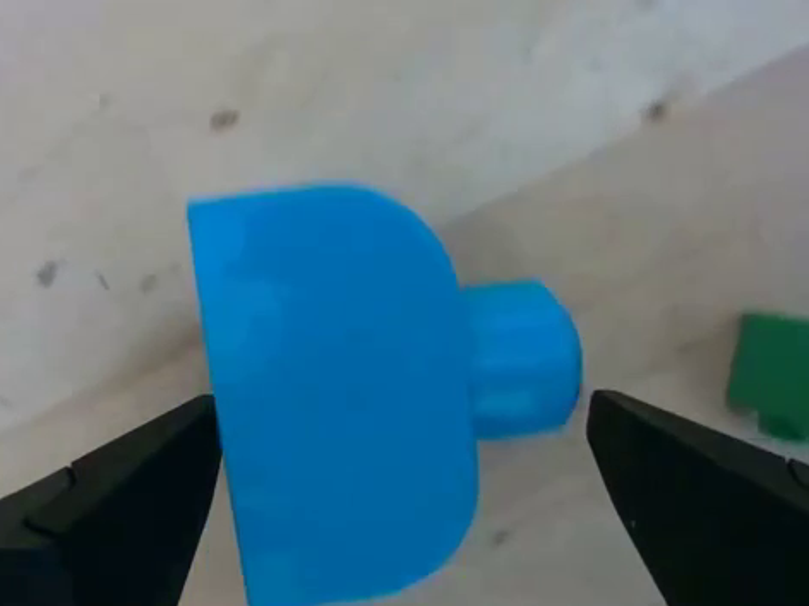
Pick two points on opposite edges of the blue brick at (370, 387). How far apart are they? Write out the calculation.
Real size ≈ 5.7 cm
Edges: (217, 409), (580, 357)
Size in the image = √((580 - 217)² + (409 - 357)²) = 367 px
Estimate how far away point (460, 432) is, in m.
0.08
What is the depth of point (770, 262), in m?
0.11
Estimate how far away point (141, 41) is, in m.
0.10
